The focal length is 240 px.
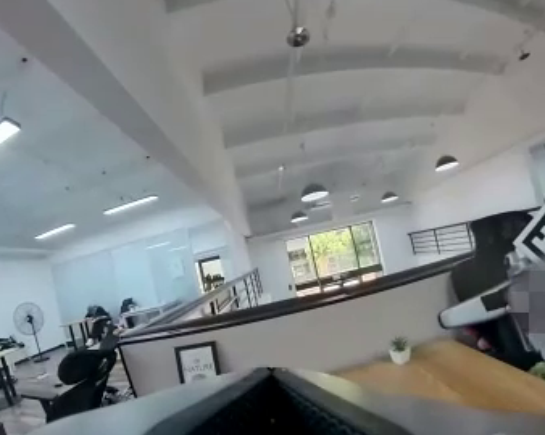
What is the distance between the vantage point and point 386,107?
4.933 m

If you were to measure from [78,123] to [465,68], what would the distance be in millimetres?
6528

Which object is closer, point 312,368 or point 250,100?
point 312,368

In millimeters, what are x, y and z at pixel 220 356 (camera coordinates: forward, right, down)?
(764, -191, 492)

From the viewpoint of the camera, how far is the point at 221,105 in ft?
13.023

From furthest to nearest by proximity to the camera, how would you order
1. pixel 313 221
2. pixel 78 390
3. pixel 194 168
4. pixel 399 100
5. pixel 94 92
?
pixel 313 221 > pixel 399 100 > pixel 194 168 > pixel 94 92 > pixel 78 390

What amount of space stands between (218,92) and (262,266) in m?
4.524

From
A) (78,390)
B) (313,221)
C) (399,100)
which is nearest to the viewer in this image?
(78,390)

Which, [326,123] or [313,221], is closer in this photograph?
[326,123]

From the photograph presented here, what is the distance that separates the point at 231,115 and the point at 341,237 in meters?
4.335

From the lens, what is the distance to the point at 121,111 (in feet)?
4.037

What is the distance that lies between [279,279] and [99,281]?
15.180 feet

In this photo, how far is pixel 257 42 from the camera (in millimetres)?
2927

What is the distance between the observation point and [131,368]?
75.4 centimetres

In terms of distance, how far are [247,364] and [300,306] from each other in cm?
28.5

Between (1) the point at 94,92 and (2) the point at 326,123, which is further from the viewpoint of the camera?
(2) the point at 326,123

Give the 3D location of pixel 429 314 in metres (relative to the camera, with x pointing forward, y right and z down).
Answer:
(0.777, 0.603, 0.355)

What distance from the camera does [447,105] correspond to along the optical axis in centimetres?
495.2

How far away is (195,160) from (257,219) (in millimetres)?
4547

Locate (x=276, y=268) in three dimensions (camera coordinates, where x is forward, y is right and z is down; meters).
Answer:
(6.609, 0.109, 1.401)

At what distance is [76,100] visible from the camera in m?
2.584

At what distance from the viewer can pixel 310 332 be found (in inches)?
30.62

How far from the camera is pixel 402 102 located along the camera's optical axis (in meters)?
4.795
